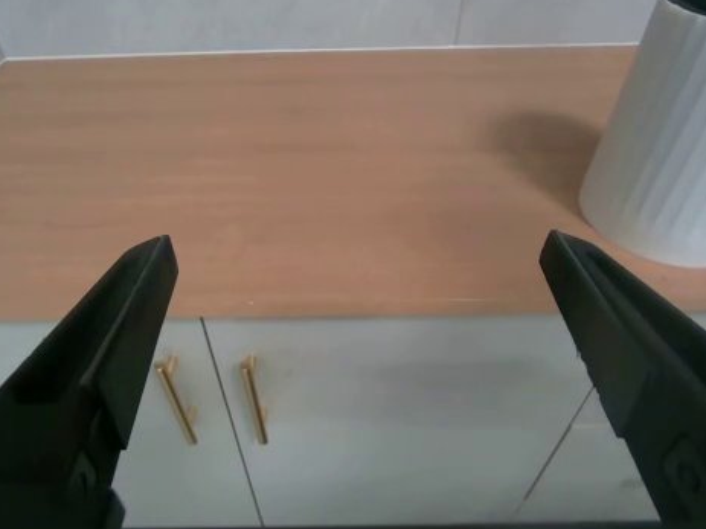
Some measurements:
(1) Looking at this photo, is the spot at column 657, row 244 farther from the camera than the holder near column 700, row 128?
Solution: yep
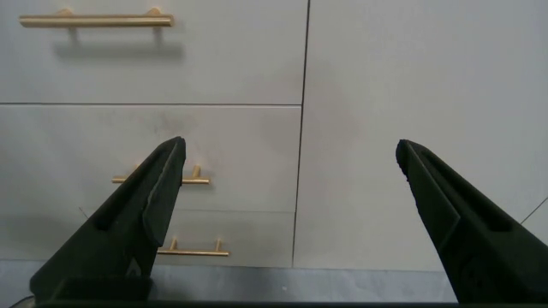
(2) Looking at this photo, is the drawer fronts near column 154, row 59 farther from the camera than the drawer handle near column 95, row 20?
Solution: yep
